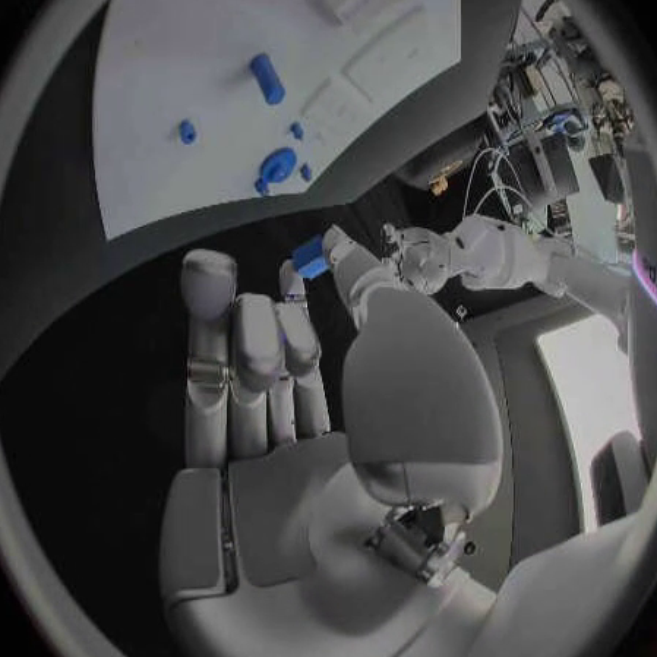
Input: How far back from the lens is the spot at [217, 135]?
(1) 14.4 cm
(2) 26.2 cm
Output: (1) 14.4 cm
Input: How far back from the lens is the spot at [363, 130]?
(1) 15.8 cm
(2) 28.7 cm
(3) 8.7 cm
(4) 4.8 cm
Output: (2) 28.7 cm
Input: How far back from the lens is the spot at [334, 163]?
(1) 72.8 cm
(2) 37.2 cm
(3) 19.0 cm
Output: (2) 37.2 cm
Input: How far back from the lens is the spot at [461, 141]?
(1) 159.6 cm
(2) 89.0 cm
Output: (2) 89.0 cm
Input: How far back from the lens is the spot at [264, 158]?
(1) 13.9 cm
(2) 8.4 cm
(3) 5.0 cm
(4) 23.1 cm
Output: (4) 23.1 cm
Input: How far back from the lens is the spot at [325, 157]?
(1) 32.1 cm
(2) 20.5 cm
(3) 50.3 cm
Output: (1) 32.1 cm
